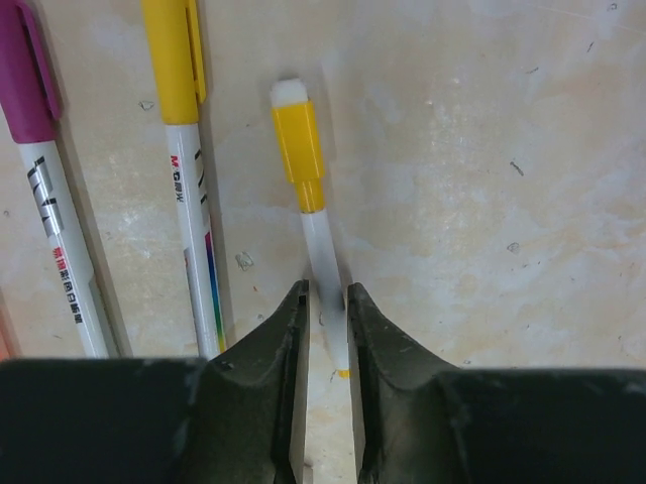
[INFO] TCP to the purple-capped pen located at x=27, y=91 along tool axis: 2.6 cm.
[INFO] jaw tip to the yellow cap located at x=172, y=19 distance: 10.1 cm.
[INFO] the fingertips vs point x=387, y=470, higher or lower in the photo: Higher.
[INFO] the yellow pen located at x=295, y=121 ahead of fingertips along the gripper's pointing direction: 2.4 cm.
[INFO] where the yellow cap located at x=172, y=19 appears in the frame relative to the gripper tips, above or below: Above.
